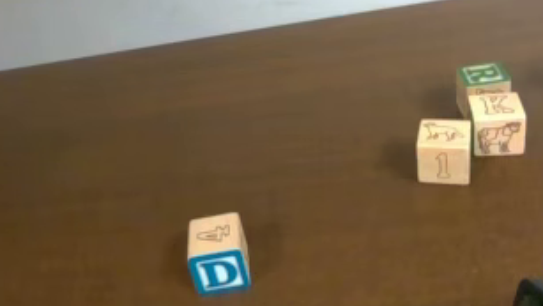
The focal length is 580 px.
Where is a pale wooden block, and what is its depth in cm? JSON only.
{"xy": [444, 135], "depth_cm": 35.0}
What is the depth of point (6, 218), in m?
0.43
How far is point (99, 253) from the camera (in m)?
0.37
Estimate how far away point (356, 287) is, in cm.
30.4
